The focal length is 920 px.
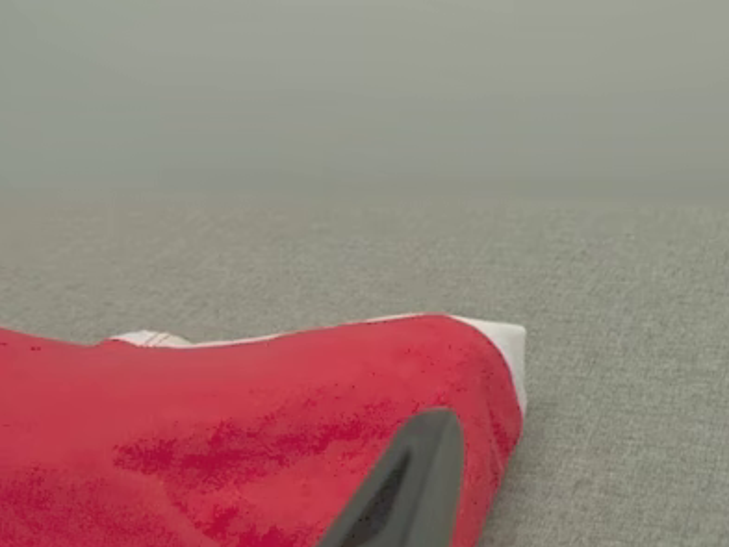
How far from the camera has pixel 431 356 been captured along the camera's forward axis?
0.809ft

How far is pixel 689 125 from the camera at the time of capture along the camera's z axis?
660mm

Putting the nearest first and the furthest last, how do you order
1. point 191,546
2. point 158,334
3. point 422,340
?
point 191,546, point 422,340, point 158,334

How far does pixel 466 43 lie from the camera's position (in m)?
0.71

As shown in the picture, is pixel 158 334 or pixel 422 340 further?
pixel 158 334

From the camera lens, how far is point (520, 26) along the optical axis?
0.68 metres

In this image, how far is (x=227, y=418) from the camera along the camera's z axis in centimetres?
22.6

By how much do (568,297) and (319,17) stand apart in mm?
470

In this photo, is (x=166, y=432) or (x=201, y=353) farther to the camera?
(x=201, y=353)

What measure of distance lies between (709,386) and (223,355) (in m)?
0.14

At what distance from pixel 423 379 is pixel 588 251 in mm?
159

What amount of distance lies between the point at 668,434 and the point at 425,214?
8.24 inches

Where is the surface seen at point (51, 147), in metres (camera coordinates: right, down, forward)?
(-0.276, -0.112, 0.965)

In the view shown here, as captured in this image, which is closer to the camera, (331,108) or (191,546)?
(191,546)

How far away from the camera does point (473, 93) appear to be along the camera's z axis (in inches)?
28.73

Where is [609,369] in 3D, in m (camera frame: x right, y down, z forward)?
(0.079, 0.032, 0.297)

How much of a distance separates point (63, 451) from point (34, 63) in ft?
2.48

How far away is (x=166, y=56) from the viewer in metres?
0.84

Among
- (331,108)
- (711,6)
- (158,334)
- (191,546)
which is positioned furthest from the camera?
(331,108)

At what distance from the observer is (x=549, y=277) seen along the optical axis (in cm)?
36.1

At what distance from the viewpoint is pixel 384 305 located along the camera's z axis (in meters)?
0.37

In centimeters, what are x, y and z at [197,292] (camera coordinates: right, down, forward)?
(-6.7, 0.9, 42.3)

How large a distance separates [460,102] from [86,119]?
362mm
